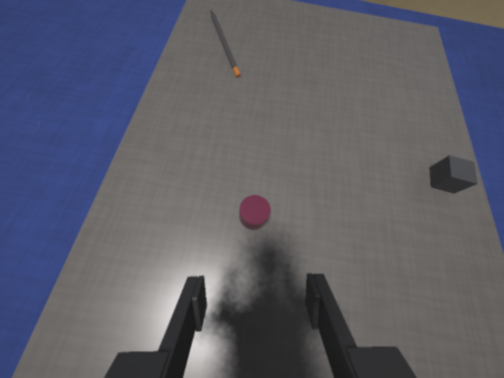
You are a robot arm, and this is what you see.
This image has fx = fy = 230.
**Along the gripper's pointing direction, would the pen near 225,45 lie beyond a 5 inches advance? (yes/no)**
yes

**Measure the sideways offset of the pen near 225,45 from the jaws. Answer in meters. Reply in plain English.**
The left-right offset of the pen near 225,45 with respect to the end effector is 0.037 meters left.

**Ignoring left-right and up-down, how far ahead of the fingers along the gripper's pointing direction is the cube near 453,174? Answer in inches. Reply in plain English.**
The remaining forward travel before the fingers are even with the cube near 453,174 is 5.5 inches.

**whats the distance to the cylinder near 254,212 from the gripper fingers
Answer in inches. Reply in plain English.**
Distance from the claw tips to the cylinder near 254,212 is estimated at 4.1 inches.

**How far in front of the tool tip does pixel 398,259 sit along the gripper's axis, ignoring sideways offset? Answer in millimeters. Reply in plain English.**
The fingertips would draw even with pixel 398,259 after a forward move of 104 millimeters.

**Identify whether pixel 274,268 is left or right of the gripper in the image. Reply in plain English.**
With the gripper as reference, pixel 274,268 sits to the right.

